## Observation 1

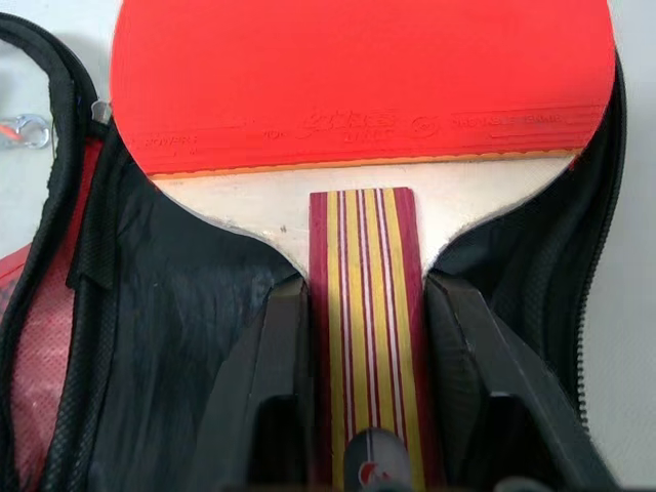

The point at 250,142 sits 106mm from the camera.
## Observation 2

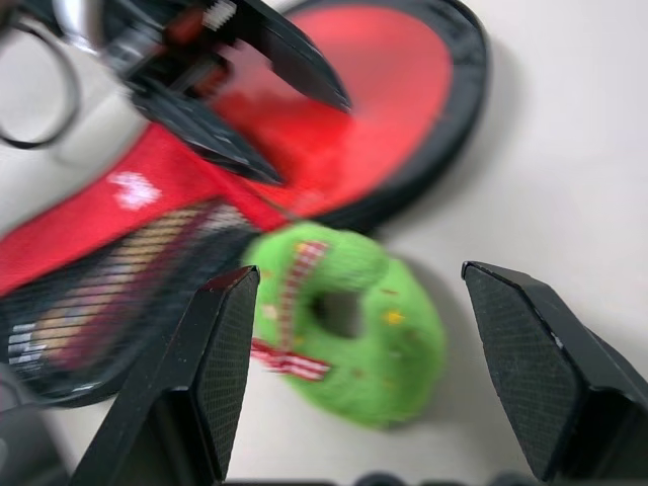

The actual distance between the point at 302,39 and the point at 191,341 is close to 162mm.
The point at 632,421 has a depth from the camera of 58mm.
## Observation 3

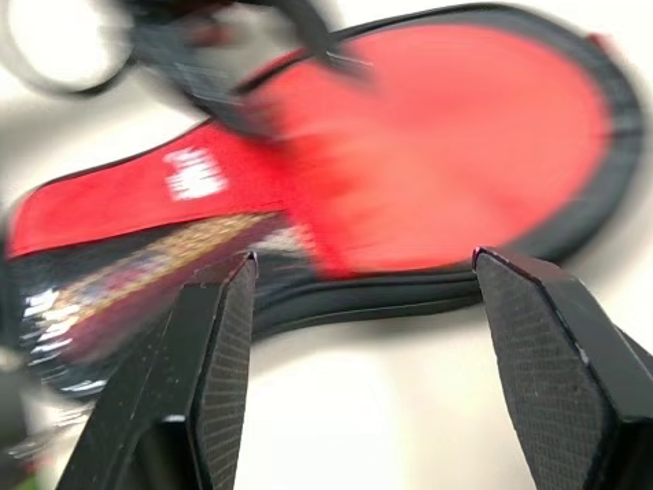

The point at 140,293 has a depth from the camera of 203mm.
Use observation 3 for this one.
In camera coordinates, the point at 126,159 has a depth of 237mm.
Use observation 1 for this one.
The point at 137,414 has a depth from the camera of 113mm.
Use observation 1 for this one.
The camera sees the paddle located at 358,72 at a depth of 106mm.
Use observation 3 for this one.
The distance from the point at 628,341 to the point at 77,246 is 203mm.
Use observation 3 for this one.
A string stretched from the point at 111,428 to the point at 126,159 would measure 197mm.
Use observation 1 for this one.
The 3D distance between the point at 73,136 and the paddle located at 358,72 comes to 104mm.
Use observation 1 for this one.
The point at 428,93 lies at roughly 103mm from the camera.
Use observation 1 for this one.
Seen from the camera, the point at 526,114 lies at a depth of 102mm.
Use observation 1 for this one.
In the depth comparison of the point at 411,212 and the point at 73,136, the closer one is the point at 411,212.
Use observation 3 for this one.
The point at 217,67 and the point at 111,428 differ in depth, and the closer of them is the point at 111,428.
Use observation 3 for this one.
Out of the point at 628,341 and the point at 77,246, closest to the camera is the point at 628,341.
